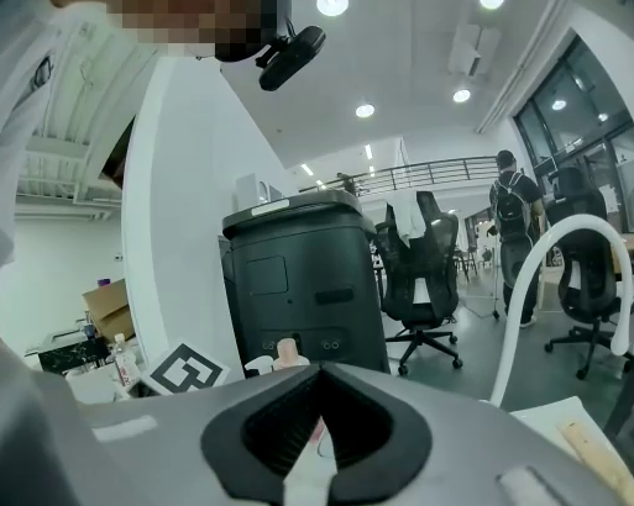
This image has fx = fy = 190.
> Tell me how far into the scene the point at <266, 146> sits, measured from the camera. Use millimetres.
2938 mm
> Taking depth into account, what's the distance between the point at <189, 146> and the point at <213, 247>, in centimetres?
35.4 cm
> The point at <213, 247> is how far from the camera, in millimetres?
580 mm
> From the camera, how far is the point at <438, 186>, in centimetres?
507.8 cm
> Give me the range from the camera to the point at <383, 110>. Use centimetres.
470.6 cm
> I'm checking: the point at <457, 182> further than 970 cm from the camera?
no
